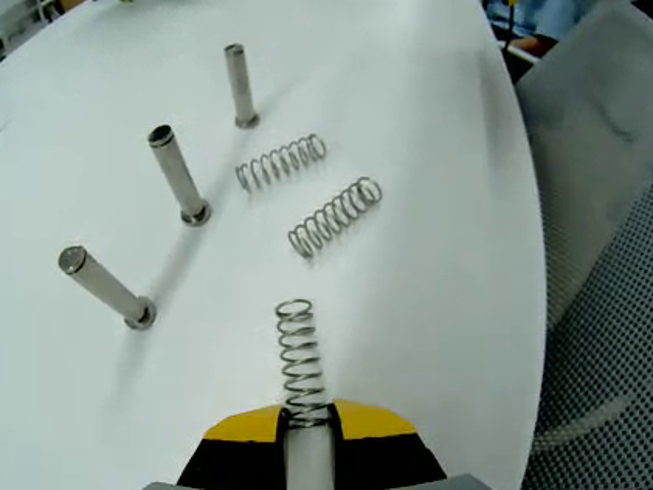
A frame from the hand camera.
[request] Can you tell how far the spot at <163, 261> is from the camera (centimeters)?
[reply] 16
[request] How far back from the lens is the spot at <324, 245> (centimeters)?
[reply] 16
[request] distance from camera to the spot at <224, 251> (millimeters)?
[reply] 160
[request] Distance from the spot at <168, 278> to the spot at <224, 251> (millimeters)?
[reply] 32
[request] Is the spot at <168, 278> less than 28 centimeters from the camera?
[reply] Yes.
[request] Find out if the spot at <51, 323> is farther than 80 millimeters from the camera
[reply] Yes.
